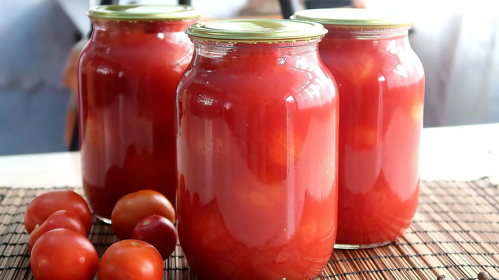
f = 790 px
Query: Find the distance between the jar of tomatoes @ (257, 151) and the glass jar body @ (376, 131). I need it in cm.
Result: 10.1 cm.
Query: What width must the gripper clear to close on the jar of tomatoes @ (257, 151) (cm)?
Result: 10.2 cm.
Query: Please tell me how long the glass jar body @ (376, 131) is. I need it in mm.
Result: 151 mm.
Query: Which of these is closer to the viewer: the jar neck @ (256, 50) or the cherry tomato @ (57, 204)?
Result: The jar neck.
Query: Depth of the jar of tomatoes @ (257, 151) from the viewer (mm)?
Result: 492 mm.
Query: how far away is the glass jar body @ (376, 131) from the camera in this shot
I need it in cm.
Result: 54.7 cm.
